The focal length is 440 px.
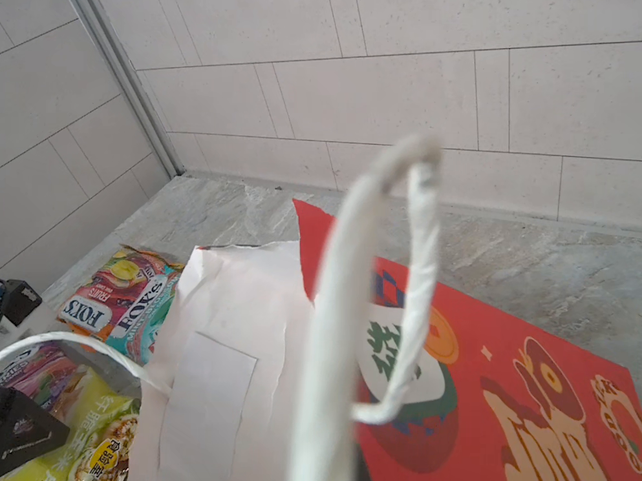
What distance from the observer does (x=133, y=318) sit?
0.564 m

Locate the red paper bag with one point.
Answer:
(542, 407)

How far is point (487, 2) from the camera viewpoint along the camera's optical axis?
43.8 centimetres

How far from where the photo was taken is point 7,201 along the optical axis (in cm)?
71.1

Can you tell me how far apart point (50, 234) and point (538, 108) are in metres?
0.784

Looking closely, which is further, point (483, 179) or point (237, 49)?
point (237, 49)

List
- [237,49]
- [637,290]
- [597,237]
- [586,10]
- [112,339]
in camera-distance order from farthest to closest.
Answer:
[237,49] → [112,339] → [597,237] → [637,290] → [586,10]

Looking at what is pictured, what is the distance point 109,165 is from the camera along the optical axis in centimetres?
83.2

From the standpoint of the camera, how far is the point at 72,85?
2.475 ft

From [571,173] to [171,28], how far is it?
62.1cm

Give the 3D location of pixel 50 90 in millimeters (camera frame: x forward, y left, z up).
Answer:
(729, 450, 236)

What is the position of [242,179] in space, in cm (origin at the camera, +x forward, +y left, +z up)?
(82.4, 14.8, 10.8)

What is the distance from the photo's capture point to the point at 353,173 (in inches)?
27.22

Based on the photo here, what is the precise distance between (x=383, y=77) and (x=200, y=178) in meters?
0.444

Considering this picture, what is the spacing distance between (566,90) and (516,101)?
0.052 m

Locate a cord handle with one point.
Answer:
(359, 306)

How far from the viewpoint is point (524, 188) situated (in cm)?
55.1

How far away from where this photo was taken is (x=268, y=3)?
1.886ft
